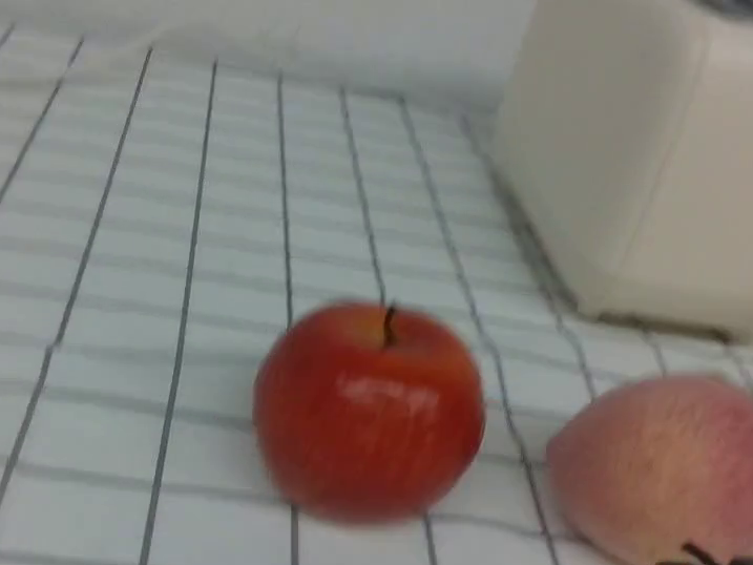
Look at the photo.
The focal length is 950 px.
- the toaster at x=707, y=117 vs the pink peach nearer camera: the pink peach
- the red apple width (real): 7.3 cm
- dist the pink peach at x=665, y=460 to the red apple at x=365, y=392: 10.1 cm
